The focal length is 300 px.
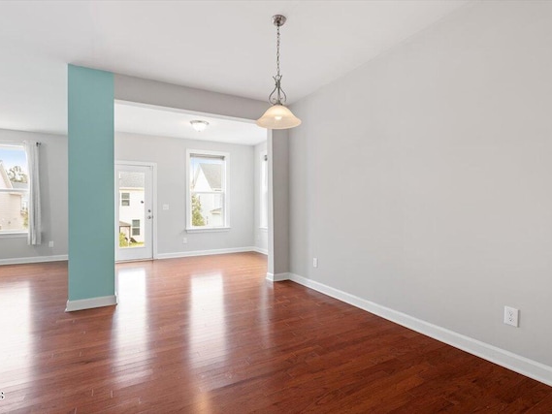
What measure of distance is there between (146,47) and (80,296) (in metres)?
2.88

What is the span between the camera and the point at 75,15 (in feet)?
8.62

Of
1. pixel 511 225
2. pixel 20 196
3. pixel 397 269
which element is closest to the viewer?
pixel 511 225

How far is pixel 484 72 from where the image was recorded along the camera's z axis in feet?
7.71

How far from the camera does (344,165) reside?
3775 mm

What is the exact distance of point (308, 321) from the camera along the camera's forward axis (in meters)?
3.14

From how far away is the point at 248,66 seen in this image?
11.6ft

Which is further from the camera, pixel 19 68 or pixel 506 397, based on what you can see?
pixel 19 68

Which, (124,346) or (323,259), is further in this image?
(323,259)

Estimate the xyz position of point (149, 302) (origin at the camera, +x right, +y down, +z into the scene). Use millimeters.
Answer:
(-1587, 1200, 3826)

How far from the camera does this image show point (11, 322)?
3203 mm

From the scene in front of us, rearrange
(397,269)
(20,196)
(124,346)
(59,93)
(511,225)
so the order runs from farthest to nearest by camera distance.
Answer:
(20,196), (59,93), (397,269), (124,346), (511,225)

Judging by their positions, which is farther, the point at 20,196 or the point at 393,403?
the point at 20,196

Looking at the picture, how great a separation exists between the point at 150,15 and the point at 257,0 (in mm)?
961

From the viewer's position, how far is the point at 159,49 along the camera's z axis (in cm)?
319

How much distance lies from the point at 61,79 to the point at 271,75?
9.05 feet

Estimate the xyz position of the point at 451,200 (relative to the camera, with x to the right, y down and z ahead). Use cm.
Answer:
(154, -6, 260)

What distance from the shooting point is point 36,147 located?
648 centimetres

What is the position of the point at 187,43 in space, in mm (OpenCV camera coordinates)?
(-889, -1656, 3058)

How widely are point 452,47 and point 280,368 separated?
3.01m

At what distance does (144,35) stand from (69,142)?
152 cm

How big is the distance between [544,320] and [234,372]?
2.19 meters

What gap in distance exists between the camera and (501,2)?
7.39 ft
